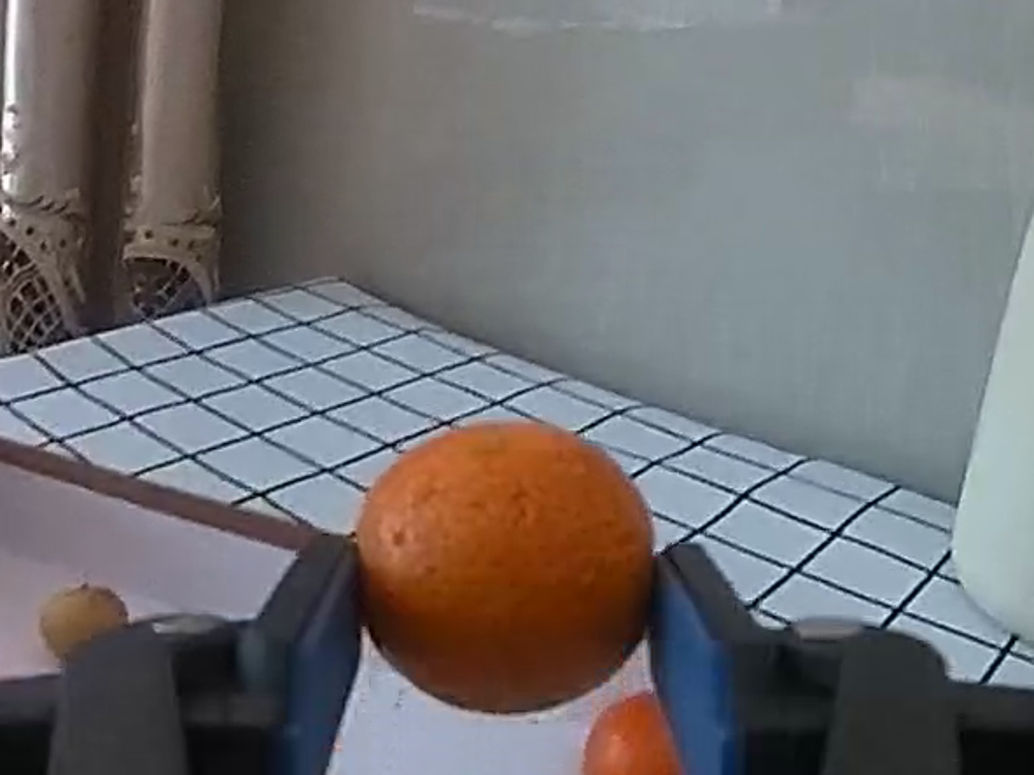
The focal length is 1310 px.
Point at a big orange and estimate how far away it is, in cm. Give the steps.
Position in the image: (504, 544)
Opposite edges: (503, 424), (503, 712)
Apparent size = 712 - 424 = 288 px
Physical size ≈ 3.3 cm
Distance = focal length × physical size / apparent size = 1310 × 3.3 / 288 = 15.0 cm
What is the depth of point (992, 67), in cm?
56.5
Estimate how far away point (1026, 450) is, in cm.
46.3
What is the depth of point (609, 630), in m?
0.14
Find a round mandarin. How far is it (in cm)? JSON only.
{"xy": [630, 767], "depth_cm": 34.2}
